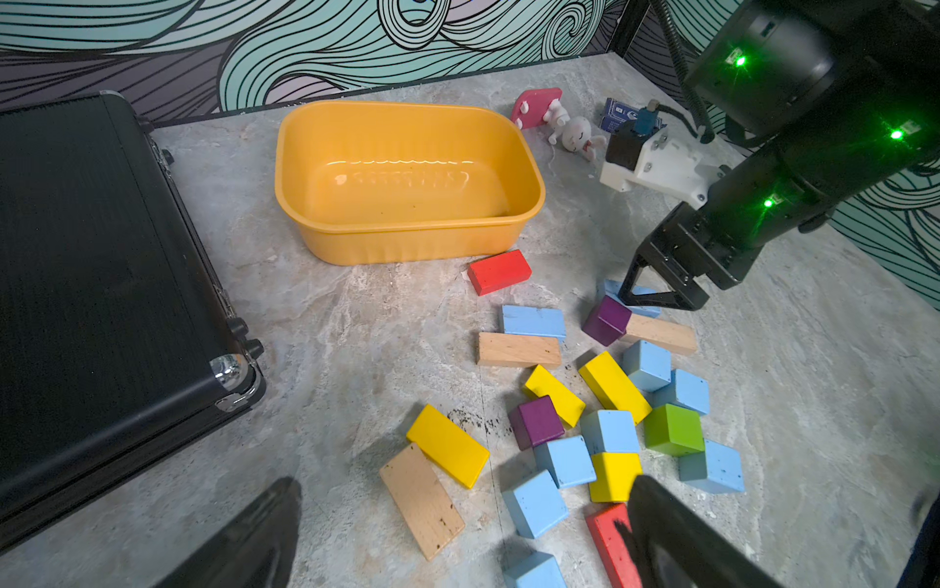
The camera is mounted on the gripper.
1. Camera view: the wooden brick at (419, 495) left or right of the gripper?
left
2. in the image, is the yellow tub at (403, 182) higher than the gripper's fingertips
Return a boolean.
True
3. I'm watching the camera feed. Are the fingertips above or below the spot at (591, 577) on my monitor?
Above
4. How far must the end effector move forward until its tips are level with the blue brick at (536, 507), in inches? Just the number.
3.0
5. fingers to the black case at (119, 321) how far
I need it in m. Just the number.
0.239
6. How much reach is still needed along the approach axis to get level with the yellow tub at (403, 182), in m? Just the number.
0.339
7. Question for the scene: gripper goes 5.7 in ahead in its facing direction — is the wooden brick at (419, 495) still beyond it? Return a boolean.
False
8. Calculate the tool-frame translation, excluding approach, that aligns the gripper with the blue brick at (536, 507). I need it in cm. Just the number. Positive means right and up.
4.9, -12.9
